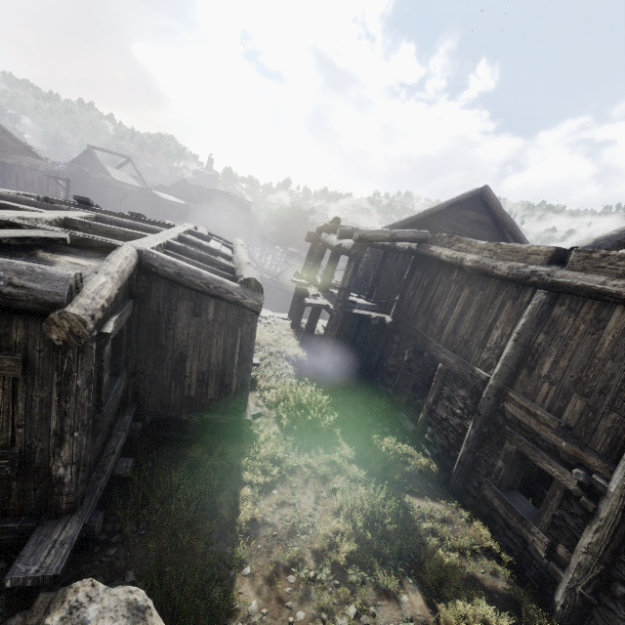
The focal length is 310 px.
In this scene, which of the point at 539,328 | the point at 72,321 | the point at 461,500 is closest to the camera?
the point at 72,321

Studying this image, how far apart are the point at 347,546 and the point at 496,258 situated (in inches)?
264

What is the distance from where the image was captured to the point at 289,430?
25.1 feet

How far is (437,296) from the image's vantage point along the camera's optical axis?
29.8ft

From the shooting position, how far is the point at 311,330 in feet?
42.7

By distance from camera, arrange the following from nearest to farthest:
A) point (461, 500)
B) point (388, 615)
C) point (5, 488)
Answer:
point (5, 488), point (388, 615), point (461, 500)

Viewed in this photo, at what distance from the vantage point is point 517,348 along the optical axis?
620 cm

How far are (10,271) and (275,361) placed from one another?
8364 millimetres

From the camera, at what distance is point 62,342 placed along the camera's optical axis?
11.1 feet

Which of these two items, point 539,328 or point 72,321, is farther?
point 539,328

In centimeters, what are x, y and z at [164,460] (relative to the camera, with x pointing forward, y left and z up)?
(585, 277, -277)

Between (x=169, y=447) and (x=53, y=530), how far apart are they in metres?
2.46

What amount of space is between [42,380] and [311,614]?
173 inches

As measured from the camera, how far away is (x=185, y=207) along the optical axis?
43625 mm

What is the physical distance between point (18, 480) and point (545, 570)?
7.60m

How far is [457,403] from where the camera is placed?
7.43 meters

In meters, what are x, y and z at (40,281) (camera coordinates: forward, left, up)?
(3.26, 2.84, 0.32)

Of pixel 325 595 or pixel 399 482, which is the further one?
pixel 399 482

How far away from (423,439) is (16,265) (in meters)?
8.73

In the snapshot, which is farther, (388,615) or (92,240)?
(92,240)

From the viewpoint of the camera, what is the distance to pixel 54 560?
3461mm

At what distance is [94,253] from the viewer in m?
5.06

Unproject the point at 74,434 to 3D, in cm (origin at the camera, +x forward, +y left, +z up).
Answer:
(373, 284, -145)
